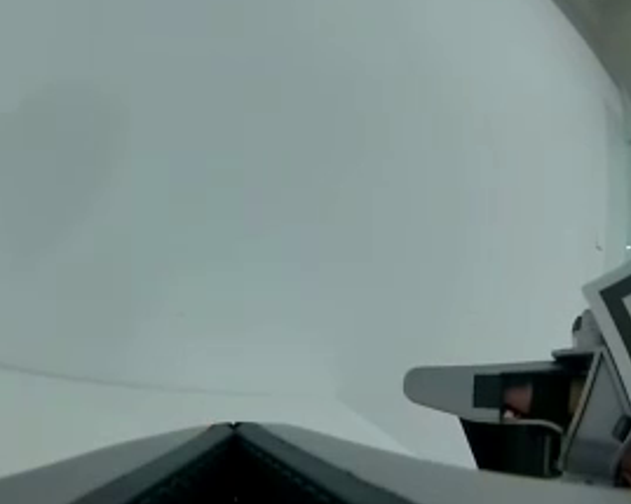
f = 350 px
Please determine how far apart the spot at (526,160) and the spot at (381,12) are. (Unit: centimetres) Reply in plain English.
Roughly 71.1 cm in a straight line.

Please determine how far apart the spot at (547,83) and the spot at (116,36) are. (Unit: centimetres) Reply in plain English.
Roughly 155.0 cm in a straight line.

Please determine how far apart the spot at (557,184) and the spot at (50,373) are. (Unit: centimetres) Reply in plain English.
Roughly 169.3 cm in a straight line.

does the camera sit more than 60 cm from the spot at (381,12)
Yes.

